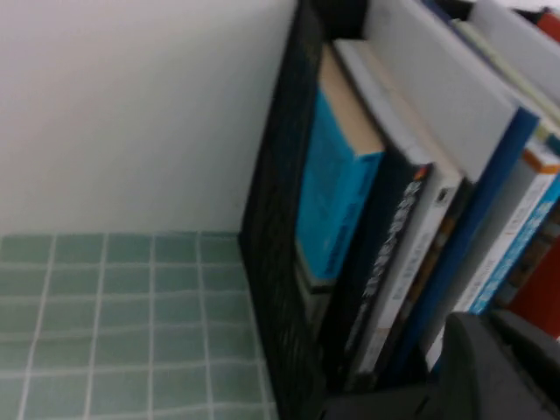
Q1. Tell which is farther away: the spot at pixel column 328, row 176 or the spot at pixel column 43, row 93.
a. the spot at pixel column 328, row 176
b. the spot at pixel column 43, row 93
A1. b

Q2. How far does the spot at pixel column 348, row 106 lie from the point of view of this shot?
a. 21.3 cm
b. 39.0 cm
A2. b

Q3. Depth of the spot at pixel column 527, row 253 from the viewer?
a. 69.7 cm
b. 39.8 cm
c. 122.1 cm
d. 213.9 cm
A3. b

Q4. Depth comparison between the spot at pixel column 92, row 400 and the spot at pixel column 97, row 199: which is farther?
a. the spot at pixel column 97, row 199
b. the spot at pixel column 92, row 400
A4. a

